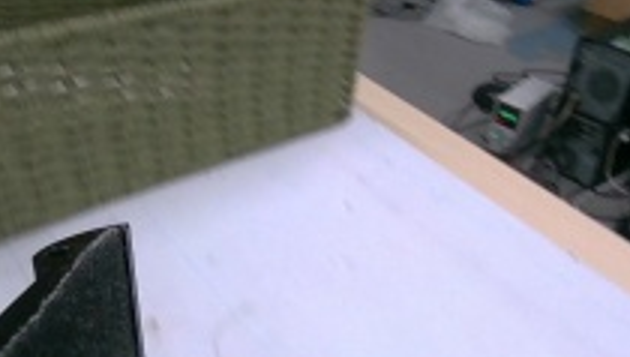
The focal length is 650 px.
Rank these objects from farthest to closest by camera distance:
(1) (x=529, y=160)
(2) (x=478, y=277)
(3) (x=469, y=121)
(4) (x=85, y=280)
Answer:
(3) (x=469, y=121) → (1) (x=529, y=160) → (2) (x=478, y=277) → (4) (x=85, y=280)

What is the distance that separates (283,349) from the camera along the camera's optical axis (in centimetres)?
33.0

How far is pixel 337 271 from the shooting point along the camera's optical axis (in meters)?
0.382

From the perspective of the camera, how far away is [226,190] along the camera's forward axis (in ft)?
1.440

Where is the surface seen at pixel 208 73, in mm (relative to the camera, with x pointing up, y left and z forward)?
(65, 66, 415)

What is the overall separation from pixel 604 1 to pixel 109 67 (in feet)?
8.108

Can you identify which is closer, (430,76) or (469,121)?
(469,121)

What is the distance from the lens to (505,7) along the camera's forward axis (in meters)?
2.766

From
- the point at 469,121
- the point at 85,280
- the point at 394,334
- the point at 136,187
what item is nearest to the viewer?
the point at 85,280

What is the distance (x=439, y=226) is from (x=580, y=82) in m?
1.317

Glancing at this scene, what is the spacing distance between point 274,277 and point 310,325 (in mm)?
42

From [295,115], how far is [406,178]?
9.3 centimetres

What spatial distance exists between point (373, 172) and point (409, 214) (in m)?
0.051

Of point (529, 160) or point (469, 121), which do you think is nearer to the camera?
point (529, 160)

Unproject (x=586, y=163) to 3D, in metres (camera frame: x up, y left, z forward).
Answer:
(0.037, -0.687, 1.639)

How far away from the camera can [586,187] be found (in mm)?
1653

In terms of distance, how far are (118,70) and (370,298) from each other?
0.191 metres

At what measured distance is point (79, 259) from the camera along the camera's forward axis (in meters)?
0.082

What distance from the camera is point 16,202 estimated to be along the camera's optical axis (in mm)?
371

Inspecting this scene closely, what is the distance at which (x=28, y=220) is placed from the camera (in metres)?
0.382

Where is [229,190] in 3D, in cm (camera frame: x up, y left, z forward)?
(-0.9, 5.7, 43.9)

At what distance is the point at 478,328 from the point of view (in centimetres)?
35.3

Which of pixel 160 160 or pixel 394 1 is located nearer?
pixel 160 160
